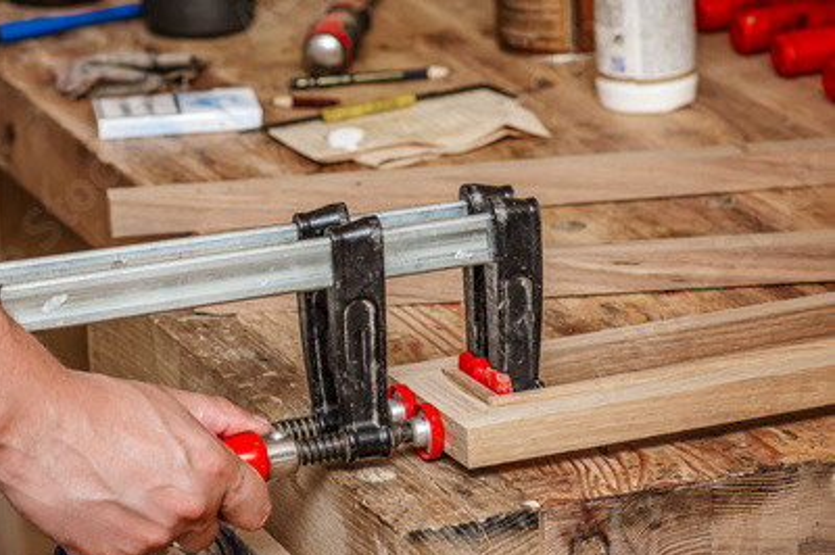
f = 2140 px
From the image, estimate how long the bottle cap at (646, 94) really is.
0.08 m.
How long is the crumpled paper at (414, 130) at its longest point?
0.21 m.
